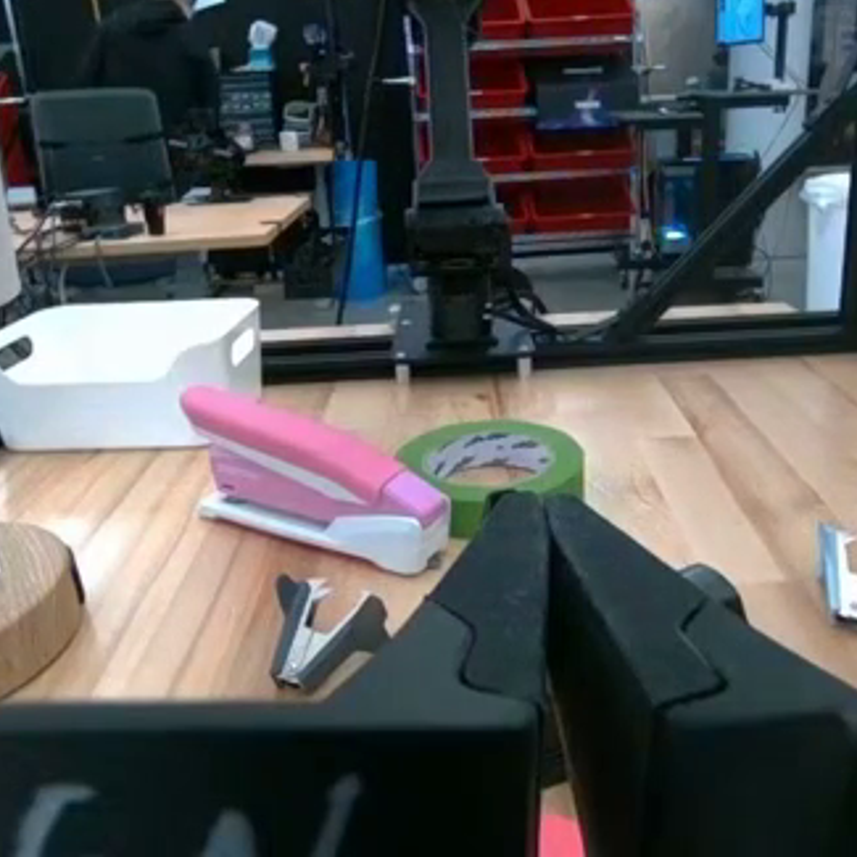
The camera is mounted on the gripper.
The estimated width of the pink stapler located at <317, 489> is 7 centimetres.
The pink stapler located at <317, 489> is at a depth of 47 centimetres.
